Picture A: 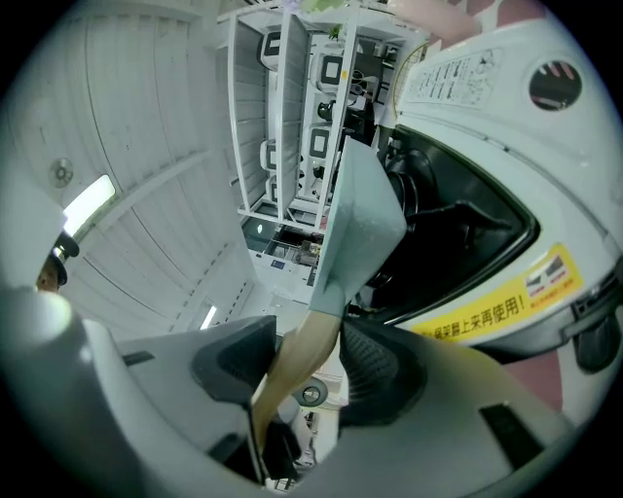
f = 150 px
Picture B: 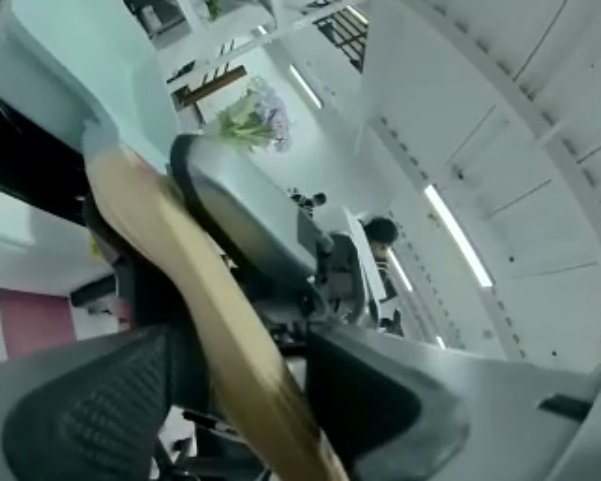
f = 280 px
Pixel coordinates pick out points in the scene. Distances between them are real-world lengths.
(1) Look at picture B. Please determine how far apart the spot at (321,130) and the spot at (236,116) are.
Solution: Roughly 4.87 m.
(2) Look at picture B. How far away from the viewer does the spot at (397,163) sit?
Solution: Roughly 3.87 m.
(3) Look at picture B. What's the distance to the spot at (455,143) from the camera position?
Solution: Roughly 2.81 m.
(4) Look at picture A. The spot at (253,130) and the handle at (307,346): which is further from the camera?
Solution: The spot at (253,130).
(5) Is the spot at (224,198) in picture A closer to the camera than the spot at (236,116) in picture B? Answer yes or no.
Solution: No.
